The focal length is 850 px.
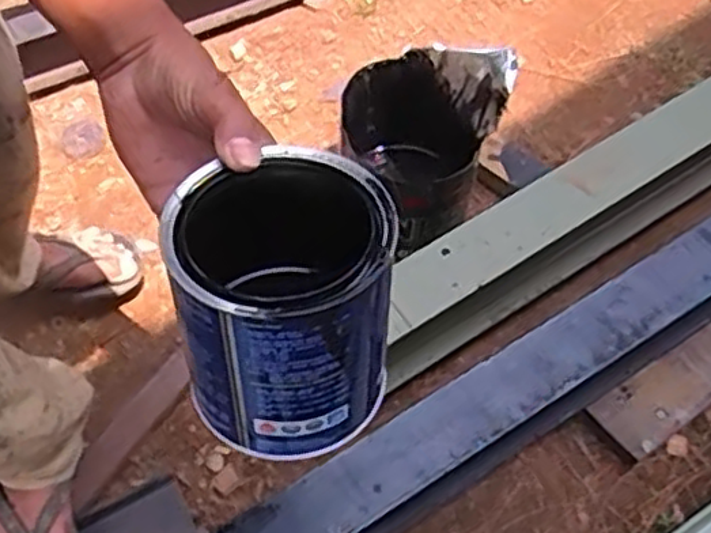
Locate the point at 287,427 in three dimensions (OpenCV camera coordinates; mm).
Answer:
(-35, 82, 430)

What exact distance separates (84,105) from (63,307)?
13.91 inches

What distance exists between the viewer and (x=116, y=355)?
1.074m

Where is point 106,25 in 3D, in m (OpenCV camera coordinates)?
(-0.139, -0.135, 0.470)

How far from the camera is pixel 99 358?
3.512 ft

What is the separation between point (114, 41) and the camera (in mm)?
472

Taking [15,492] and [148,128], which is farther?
[15,492]

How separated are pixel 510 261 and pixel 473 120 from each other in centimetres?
18.9

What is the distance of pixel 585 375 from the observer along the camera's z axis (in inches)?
34.71

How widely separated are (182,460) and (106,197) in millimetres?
424

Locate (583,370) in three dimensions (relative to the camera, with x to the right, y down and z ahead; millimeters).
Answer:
(234, 107, 883)

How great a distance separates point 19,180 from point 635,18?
3.515 ft

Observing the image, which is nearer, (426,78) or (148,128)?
(148,128)

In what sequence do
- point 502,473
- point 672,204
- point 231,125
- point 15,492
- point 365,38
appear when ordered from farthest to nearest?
point 365,38
point 672,204
point 502,473
point 15,492
point 231,125

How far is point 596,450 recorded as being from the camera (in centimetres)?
103.8

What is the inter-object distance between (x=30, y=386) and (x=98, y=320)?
0.317m

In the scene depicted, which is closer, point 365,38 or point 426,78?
point 426,78

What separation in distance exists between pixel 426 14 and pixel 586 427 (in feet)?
2.450

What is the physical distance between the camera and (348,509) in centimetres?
80.4

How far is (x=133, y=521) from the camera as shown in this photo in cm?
95.1

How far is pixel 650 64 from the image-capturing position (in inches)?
53.89

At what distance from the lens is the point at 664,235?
1.193 metres

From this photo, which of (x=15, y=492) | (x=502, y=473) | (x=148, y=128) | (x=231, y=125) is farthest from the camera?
(x=502, y=473)
